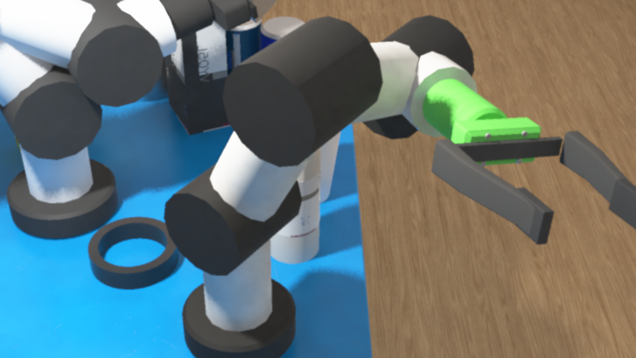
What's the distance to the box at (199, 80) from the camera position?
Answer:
1197 mm
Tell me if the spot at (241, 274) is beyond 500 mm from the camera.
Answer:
yes
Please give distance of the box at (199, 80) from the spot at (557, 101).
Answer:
1774 mm
